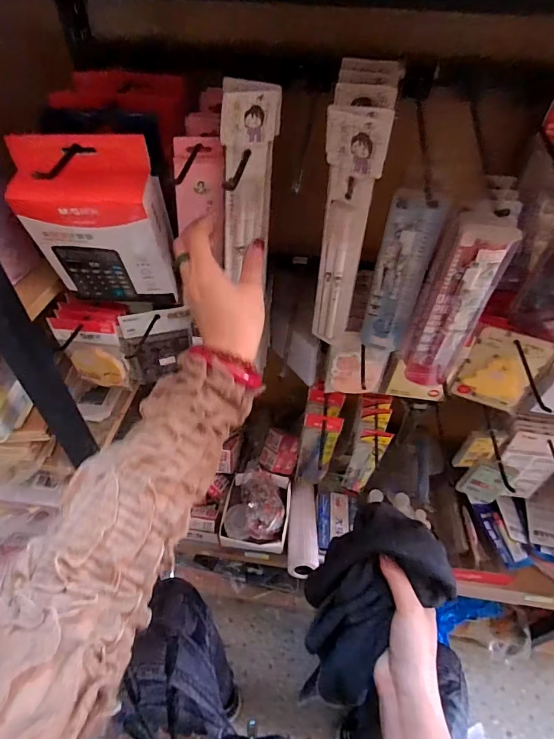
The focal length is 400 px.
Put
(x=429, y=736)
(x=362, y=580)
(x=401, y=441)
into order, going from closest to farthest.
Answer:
1. (x=429, y=736)
2. (x=362, y=580)
3. (x=401, y=441)

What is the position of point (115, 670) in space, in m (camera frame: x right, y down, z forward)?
(-0.100, 0.185, 0.247)

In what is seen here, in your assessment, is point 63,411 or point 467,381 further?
point 467,381

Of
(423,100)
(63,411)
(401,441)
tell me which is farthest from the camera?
(401,441)

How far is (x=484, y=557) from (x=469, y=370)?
1.382 feet

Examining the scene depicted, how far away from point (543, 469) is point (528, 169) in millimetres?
458

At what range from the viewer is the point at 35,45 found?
1.406 feet

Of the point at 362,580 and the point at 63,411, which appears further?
the point at 63,411

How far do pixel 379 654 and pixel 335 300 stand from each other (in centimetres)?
33.6

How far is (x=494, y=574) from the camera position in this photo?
73.4cm

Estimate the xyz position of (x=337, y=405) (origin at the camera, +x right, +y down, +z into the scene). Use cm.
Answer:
(9.9, 5.9, 65.3)

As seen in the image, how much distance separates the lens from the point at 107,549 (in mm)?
274

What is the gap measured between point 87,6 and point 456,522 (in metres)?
0.967

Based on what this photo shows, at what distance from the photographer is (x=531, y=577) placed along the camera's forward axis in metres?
0.795

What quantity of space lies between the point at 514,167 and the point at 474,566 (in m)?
0.672

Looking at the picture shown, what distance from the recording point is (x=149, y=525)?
29.0 centimetres

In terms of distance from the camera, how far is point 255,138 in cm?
35.2

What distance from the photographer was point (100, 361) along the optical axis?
55.0 cm

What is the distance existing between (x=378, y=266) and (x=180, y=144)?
0.219 m

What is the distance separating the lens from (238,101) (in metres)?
0.323

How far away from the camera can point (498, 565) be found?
739mm

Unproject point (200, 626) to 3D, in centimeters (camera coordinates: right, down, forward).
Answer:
(-12.1, 40.8, 63.7)
